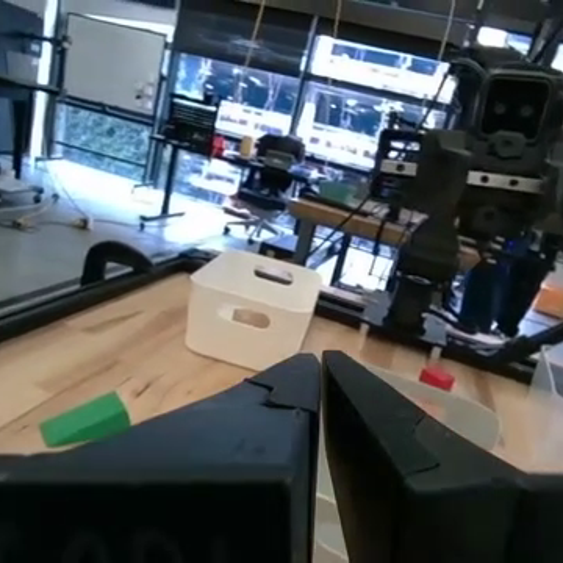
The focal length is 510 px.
the green block at <97, 419> distance from fingertips - 32.2 centimeters
